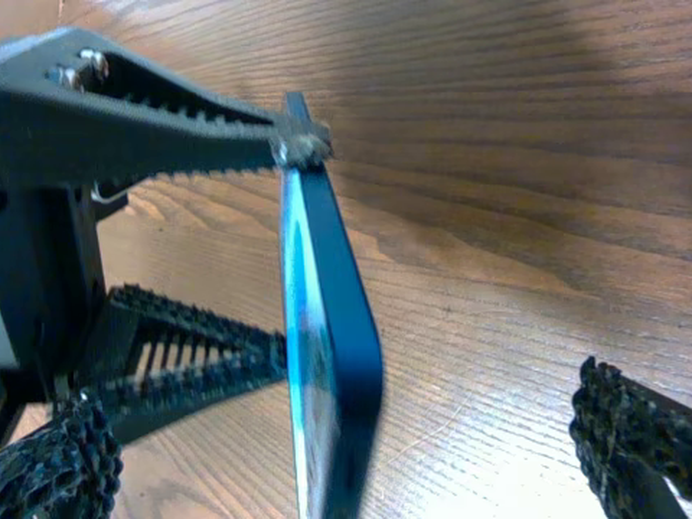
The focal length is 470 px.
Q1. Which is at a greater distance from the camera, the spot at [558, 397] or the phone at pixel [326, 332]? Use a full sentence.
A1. In this photo, of the spot at [558, 397] and the phone at pixel [326, 332], the more distant one is the spot at [558, 397].

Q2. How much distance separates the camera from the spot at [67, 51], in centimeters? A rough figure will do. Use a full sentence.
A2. The spot at [67, 51] appears at a camera distance of 10 cm.

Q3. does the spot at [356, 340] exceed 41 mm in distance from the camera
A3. yep

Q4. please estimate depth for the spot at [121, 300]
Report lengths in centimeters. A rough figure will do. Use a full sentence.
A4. Relative to the camera, the spot at [121, 300] sits at a depth of 17 cm.

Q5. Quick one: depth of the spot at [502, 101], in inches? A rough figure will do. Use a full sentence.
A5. The z-distance from the camera to the spot at [502, 101] is 8 in.

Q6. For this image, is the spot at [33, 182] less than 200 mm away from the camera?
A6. yep

